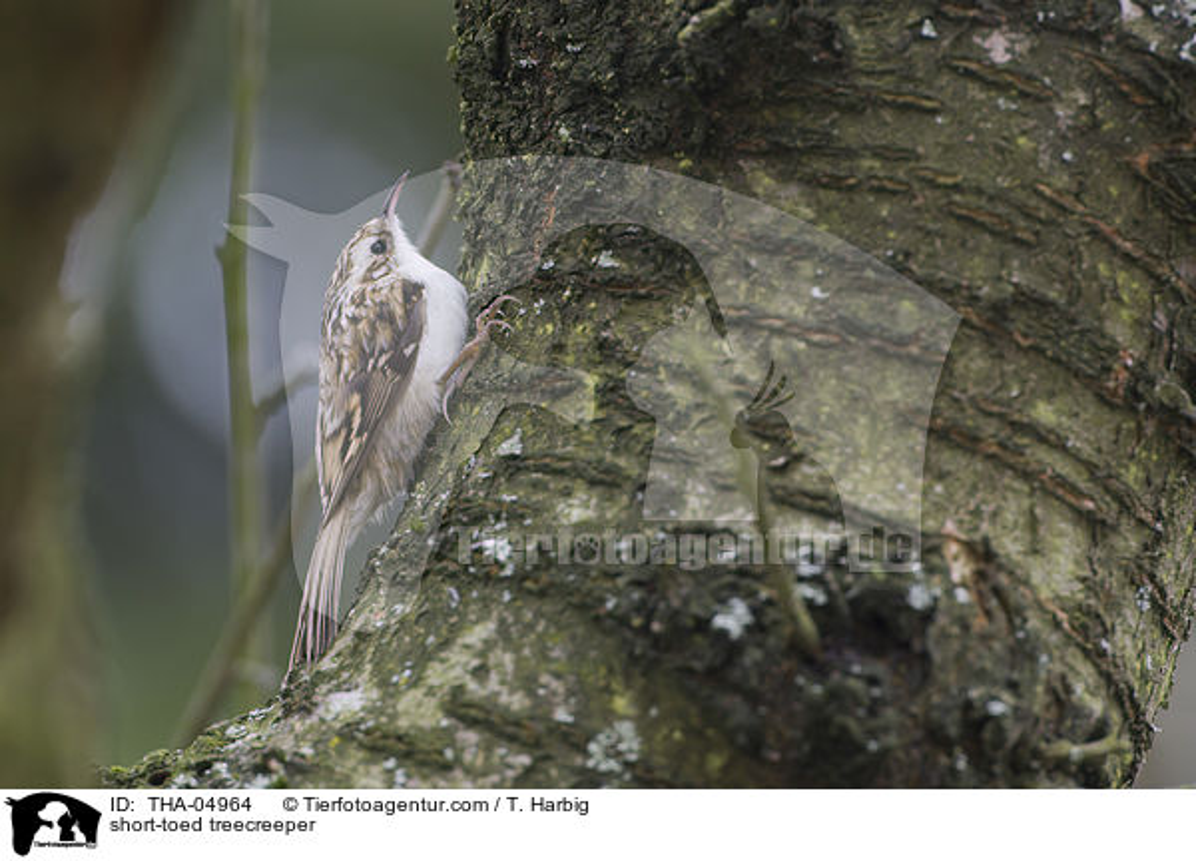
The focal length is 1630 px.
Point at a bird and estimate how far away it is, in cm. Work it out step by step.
Pixel: (377, 393)
Edges: (309, 664), (405, 174)
Size in the image = sqrt((405 - 309)**2 + (664 - 174)**2) = 499 px
Physical size ~ 12.0 cm
Distance = focal length * physical size / size in the image = 1630 * 12.0 / 499 = 39.2 cm
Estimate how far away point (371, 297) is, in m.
0.428
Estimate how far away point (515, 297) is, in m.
0.309
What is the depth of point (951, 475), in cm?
27.2
